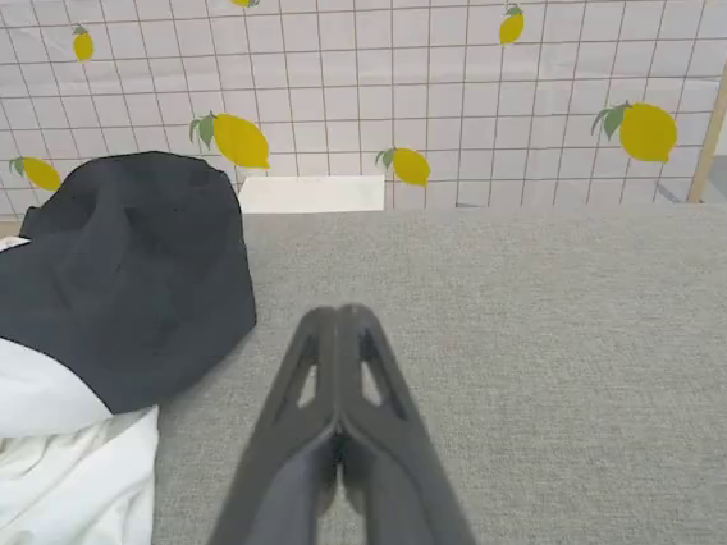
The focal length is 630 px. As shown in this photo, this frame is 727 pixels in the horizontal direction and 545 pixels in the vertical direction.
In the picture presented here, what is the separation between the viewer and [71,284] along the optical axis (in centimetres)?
25.8

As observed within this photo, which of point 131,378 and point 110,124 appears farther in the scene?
point 110,124

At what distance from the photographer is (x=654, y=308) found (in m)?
0.345

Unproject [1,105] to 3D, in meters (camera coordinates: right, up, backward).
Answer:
(-0.531, 0.247, -0.887)

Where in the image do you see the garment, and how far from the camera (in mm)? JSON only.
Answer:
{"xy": [8, 393], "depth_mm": 214}

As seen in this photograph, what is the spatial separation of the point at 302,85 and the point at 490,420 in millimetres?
678

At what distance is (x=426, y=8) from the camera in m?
0.802

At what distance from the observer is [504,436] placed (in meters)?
0.277

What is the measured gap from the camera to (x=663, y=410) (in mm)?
288

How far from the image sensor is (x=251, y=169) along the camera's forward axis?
0.937 meters

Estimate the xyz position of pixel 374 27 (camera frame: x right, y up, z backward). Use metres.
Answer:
(0.013, 0.315, -0.817)

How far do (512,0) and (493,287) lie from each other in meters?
0.562

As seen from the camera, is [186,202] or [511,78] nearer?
[186,202]

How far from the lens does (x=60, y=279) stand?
0.260 meters

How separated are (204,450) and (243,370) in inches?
1.99

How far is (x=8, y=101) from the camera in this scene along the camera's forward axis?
0.885 metres

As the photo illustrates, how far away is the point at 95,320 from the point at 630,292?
0.277 m

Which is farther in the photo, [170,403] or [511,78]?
[511,78]
